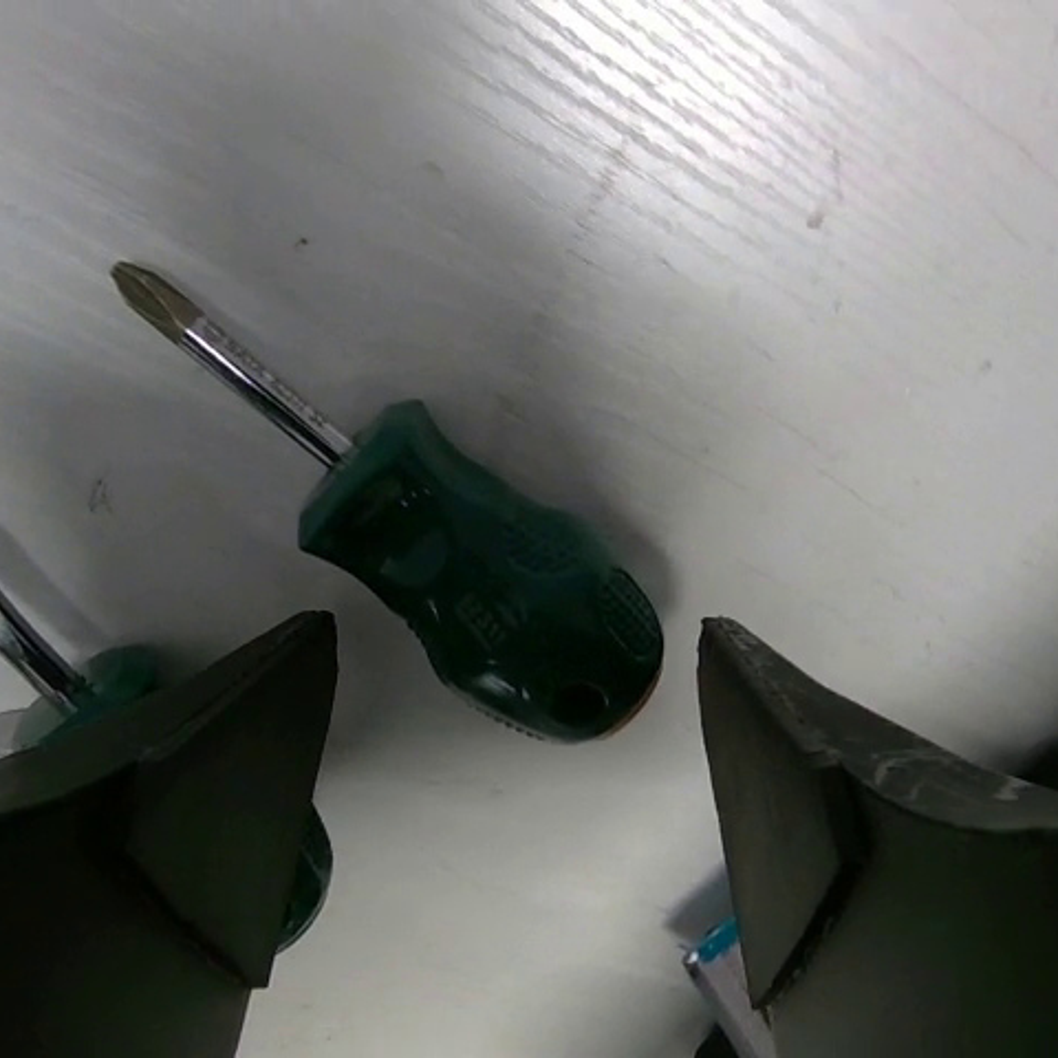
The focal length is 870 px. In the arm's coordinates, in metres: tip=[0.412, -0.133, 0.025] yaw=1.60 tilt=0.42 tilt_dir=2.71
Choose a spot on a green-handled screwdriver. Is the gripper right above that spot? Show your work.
Green-handled screwdriver: pixel (527, 618)
Where the gripper would land: (511, 634)
Offset right in the picture ≈ 0.000 m
Offset up in the picture ≈ 0.016 m
Picture right, in the arm's axes = (cos(yaw), sin(yaw)) = (cos(1.60), sin(1.60)) = (-0.029, 1.000)
Picture up, in the arm's axes = (-sin(yaw), cos(yaw)) = (-1.000, -0.029)
Move = offset right * picture right + offset up * picture up = 0.000 * (-0.029, 1.000) + 0.016 * (-1.000, -0.029) = (-0.016, 0.000) m
Target = tip + move = (0.412, -0.133) + (-0.016, 0.000) = (0.396, -0.133) m
Distance to move = sqrt((-0.016)^2 + 0.000^2) = 0.016 m
Lined up (within 0.02 m)? 0.016 < 0.02, so yes
